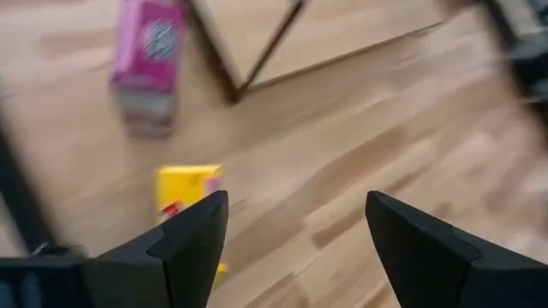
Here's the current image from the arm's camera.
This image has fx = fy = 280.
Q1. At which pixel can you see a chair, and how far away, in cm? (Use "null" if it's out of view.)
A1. null

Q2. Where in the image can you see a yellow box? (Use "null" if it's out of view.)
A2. (190, 192)

